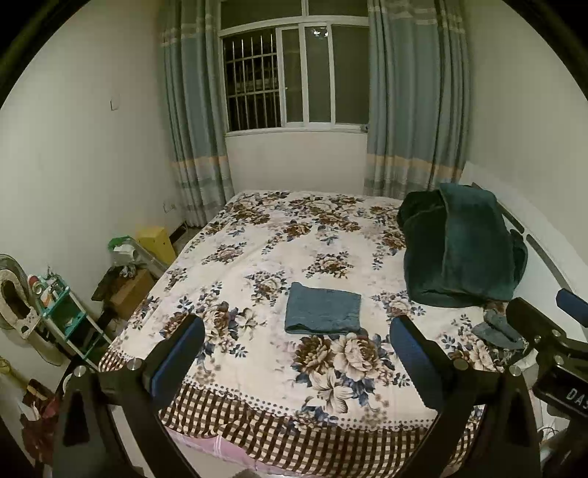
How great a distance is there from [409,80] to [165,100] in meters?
2.258

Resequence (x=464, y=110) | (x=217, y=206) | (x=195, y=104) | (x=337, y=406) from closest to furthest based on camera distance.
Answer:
(x=337, y=406) → (x=464, y=110) → (x=195, y=104) → (x=217, y=206)

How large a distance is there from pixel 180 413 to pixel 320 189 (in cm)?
194.1

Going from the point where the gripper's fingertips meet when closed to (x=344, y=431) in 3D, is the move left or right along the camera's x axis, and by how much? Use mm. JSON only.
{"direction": "right", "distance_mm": 143}

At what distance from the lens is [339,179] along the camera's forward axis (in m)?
1.924

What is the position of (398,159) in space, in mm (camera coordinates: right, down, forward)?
(870, -769, 1646)

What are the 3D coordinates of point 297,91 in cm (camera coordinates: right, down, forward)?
(2.6, -147.4, 171.3)

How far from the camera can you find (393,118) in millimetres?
1463

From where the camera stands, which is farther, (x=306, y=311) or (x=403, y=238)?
(x=403, y=238)

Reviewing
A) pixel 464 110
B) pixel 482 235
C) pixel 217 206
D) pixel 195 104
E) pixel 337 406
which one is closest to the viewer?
pixel 337 406

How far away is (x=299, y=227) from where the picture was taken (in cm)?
138.4

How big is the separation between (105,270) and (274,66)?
2.379m

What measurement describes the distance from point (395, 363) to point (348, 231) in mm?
839

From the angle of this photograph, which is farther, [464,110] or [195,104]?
[195,104]

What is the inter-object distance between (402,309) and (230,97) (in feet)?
7.672

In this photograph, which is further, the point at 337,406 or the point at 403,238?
the point at 403,238

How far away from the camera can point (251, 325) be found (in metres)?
0.829

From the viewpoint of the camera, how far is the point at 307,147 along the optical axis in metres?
1.833

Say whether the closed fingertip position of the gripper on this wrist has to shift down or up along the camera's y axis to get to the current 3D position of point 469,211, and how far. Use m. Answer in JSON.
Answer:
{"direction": "up", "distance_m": 0.229}

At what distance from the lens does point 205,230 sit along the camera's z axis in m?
1.422

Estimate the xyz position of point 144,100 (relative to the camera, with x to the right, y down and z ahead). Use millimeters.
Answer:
(-1417, -1424, 1425)

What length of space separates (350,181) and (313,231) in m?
0.851

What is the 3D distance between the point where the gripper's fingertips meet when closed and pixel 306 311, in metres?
0.776

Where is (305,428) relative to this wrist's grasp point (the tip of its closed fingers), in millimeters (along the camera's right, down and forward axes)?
(32, 482, 381)

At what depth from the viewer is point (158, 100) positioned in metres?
1.599

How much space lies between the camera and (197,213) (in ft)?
7.646

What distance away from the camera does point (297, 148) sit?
1.854m
